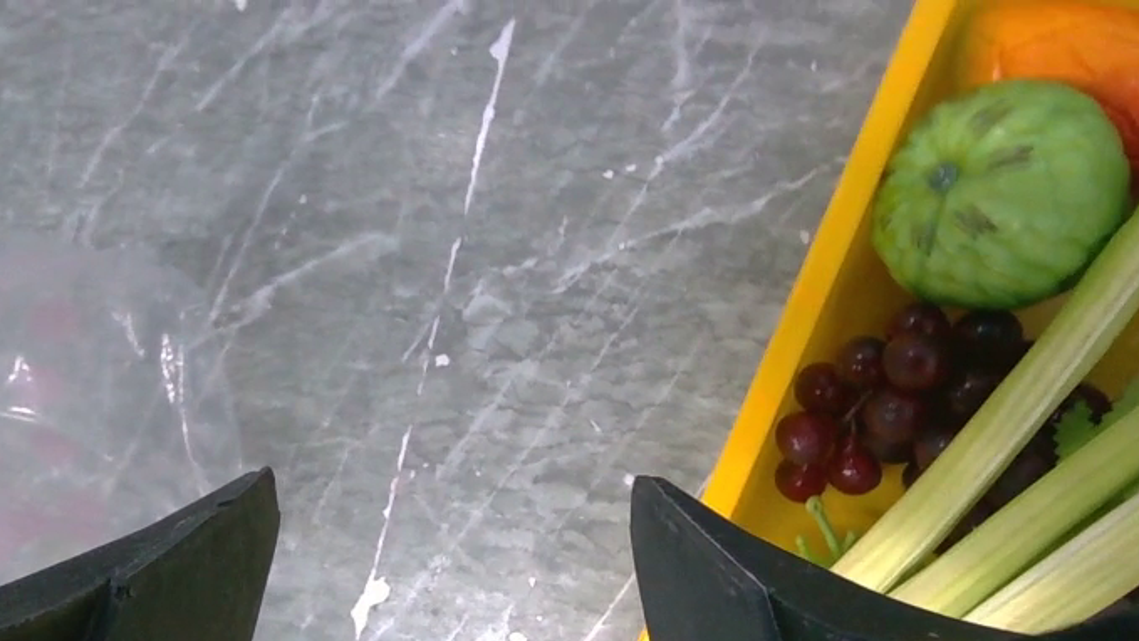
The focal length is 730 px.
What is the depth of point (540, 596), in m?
0.35
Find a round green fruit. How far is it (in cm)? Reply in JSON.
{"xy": [1000, 200], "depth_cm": 21.4}
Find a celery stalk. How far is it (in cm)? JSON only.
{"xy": [1138, 440], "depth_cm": 20.0}
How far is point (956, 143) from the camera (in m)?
0.23
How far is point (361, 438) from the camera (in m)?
0.39
